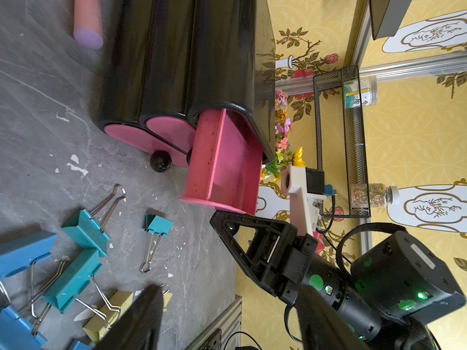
The teal clip at pixel (71, 283) has a width of 2.6 cm.
When the yellow clip at pixel (121, 299) and the teal clip at pixel (71, 283) are compared by distance to the camera, the closer is the teal clip.
The depth of the jar at pixel (382, 195) is 58.2 cm.
